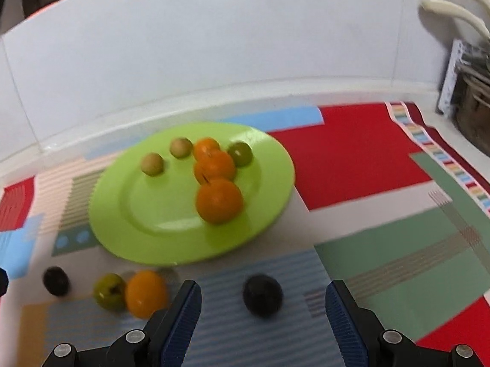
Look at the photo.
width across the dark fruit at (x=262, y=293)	2.6 cm.
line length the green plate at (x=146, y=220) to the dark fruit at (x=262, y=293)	14.1 cm.
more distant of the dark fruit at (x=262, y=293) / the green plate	The green plate.
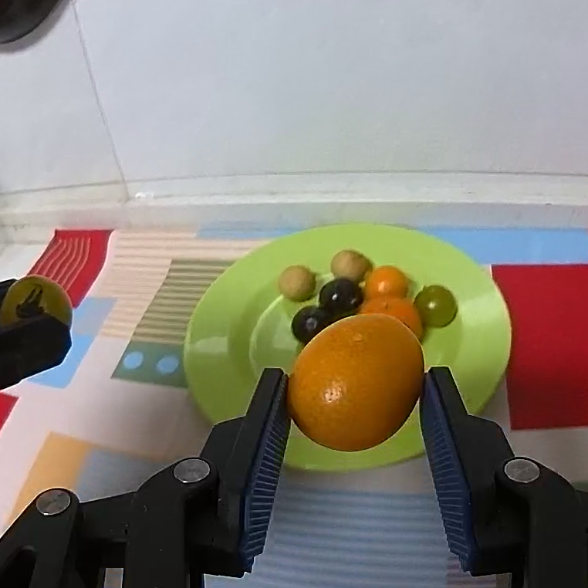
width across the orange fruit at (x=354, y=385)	3.5 cm.
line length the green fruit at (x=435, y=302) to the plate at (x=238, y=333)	13.8 cm.
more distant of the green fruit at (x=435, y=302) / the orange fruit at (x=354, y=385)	The green fruit.
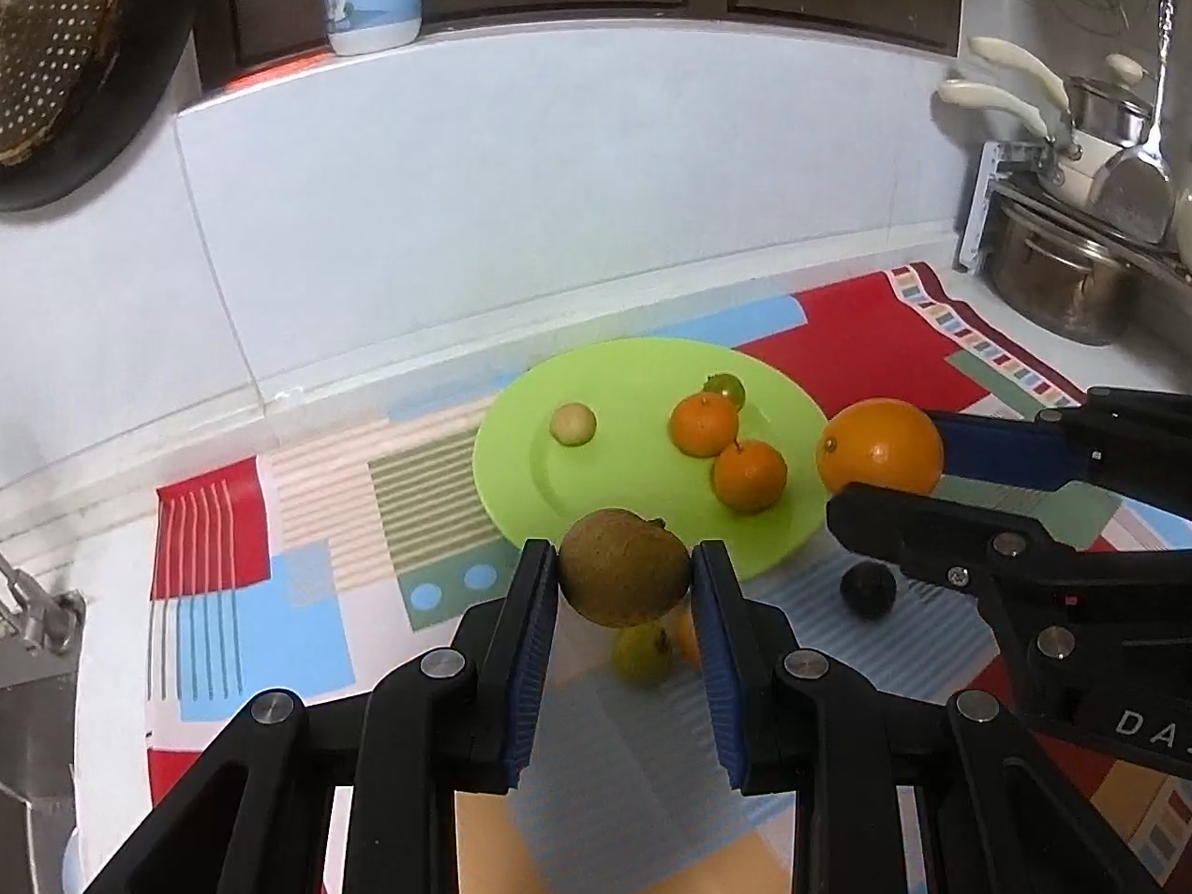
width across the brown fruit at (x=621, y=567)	2.7 cm.
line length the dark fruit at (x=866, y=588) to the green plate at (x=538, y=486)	18.7 cm.
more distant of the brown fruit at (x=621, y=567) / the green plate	The green plate.
